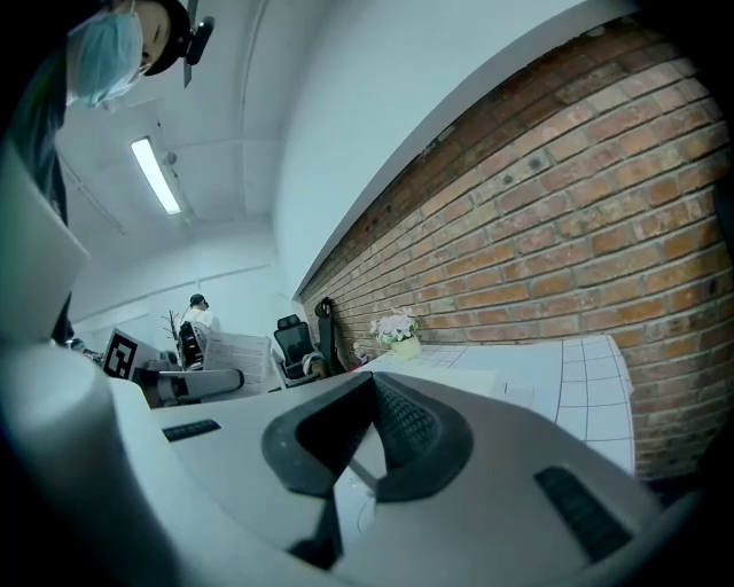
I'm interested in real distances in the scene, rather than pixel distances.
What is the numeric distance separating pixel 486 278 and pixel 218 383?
2.091ft

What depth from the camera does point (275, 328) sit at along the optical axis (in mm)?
2673

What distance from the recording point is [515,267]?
392mm

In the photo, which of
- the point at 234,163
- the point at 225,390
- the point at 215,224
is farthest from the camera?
the point at 215,224

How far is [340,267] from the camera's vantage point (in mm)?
1282

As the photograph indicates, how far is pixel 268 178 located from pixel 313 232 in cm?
191.9

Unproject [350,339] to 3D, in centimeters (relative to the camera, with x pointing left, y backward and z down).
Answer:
(16.6, -145.6, 43.0)

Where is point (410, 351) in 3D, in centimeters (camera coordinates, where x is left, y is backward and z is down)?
(-15.8, -64.9, 24.0)

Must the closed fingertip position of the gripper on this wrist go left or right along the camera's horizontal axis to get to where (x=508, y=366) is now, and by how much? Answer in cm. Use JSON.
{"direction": "right", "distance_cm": 36.3}

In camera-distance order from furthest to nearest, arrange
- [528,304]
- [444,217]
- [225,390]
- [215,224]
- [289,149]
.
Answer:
[215,224]
[289,149]
[444,217]
[528,304]
[225,390]

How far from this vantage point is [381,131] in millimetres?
466

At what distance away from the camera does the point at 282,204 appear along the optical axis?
188.8cm

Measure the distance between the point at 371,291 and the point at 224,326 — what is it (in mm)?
2731

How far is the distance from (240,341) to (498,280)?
0.608m

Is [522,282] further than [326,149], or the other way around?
[326,149]

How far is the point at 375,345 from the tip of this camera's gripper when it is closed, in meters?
1.063

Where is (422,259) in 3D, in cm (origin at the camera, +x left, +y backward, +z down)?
(-20.6, -65.5, -11.9)

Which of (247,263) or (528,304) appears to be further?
(247,263)

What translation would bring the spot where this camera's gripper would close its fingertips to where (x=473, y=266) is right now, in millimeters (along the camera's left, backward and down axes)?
(-332, -390, -127)

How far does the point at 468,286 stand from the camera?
52.4cm

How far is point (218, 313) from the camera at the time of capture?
7.470 ft

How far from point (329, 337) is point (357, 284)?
1.759ft

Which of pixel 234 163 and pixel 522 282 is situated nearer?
pixel 522 282

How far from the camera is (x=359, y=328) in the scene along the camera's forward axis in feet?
4.098

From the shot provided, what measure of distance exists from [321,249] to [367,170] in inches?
25.67

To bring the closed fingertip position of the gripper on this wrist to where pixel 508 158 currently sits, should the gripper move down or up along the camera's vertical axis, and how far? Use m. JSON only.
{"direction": "up", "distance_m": 0.401}

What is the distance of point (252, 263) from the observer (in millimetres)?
2692
